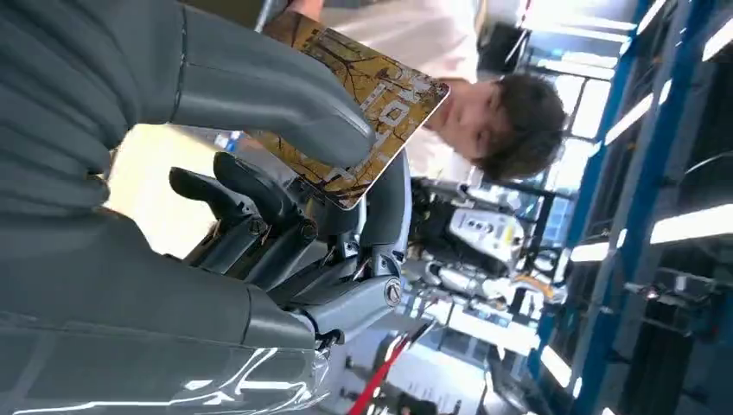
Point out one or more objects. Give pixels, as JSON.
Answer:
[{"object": "card", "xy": [363, 104]}]

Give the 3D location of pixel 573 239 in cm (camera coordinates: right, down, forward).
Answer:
(259.4, 36.5, 467.5)

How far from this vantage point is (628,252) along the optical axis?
3.513 metres

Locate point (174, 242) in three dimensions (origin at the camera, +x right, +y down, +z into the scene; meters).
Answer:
(-0.300, 0.049, 0.579)

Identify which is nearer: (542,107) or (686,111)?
(542,107)

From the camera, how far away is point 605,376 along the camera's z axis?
3.565 m

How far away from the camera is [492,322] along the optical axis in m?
4.625

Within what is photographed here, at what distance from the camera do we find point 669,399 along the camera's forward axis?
2.739 metres

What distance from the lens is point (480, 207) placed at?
6.924 ft

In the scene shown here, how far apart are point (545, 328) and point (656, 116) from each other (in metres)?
2.662

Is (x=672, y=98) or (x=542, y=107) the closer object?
(x=542, y=107)

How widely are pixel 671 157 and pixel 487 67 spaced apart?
1884 mm

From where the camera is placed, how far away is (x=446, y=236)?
6.716 ft

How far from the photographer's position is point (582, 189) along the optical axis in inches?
182.33

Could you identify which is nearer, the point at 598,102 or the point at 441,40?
the point at 441,40

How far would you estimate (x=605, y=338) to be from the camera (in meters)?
3.628

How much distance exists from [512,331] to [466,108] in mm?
4553

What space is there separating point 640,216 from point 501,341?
2117 mm
